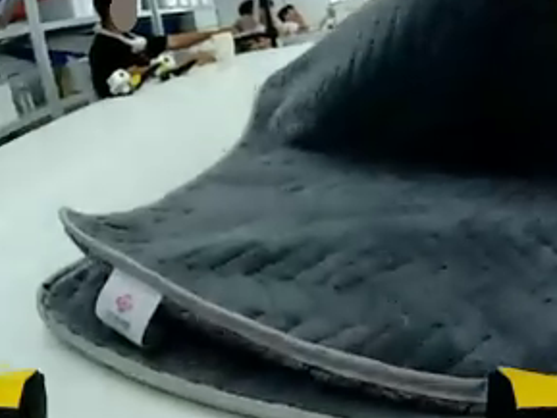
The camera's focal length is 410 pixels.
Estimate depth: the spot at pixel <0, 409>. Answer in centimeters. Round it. approx. 7 centimeters
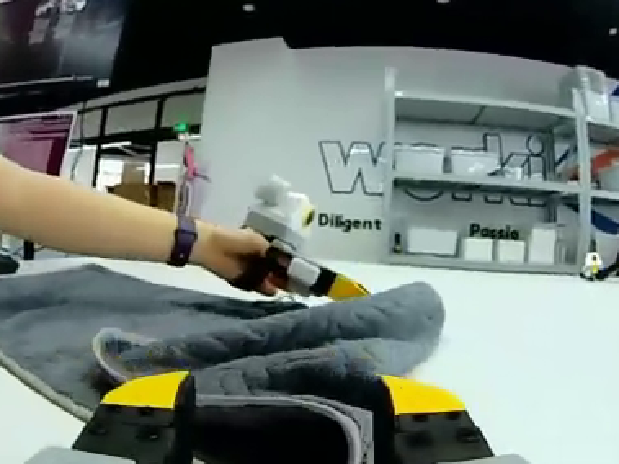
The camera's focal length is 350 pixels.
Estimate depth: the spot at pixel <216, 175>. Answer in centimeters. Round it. approx. 291 centimeters
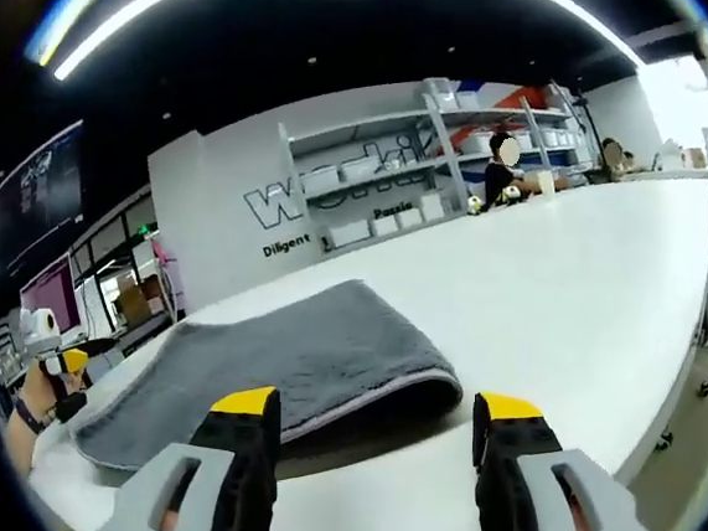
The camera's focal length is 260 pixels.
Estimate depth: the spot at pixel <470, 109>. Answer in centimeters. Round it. approx. 234 centimeters
